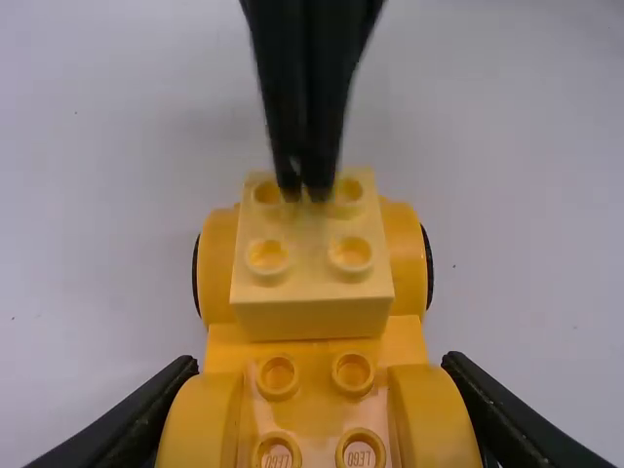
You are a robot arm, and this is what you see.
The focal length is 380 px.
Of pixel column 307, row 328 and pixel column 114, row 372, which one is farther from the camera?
pixel column 114, row 372
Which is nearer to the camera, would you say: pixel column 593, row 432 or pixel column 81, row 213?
pixel column 593, row 432
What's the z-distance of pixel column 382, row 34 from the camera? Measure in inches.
8.9 inches
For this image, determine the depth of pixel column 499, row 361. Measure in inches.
4.2 inches
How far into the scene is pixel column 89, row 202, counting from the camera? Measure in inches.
5.6 inches
